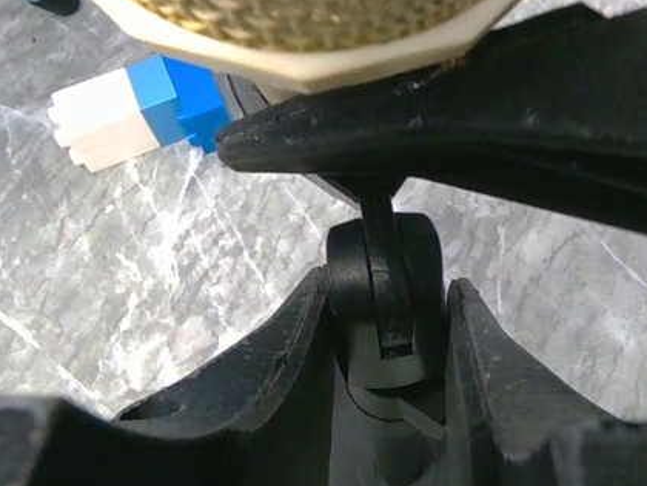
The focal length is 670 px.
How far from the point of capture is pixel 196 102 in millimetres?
342

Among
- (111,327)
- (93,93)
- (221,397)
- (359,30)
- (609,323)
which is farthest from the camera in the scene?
(93,93)

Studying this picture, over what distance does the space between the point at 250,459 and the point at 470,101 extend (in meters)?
0.042

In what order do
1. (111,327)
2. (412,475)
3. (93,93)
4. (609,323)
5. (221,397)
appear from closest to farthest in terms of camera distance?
(221,397)
(412,475)
(609,323)
(111,327)
(93,93)

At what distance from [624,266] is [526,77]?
0.272 m

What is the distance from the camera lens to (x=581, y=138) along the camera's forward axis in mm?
59

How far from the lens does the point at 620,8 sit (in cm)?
37.8

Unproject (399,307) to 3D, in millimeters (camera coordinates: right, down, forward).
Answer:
(13, 11, 113)

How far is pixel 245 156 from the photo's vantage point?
98 millimetres

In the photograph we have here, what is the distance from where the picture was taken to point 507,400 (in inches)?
3.13

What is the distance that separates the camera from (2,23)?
1.419 feet

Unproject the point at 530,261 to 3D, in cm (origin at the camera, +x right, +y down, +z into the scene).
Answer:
(10.0, 0.9, 31.1)

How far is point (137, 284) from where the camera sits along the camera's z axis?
1.100ft

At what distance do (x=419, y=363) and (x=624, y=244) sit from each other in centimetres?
22.4

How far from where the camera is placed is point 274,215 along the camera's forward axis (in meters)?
0.343

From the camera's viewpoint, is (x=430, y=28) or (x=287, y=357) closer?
(x=430, y=28)

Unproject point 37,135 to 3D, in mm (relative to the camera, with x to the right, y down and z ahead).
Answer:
(-154, -60, 388)

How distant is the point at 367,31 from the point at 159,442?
0.041 m

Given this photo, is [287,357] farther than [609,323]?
No

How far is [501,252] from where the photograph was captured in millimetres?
315

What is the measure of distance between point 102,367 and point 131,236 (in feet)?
0.218

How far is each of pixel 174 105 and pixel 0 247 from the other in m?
0.110
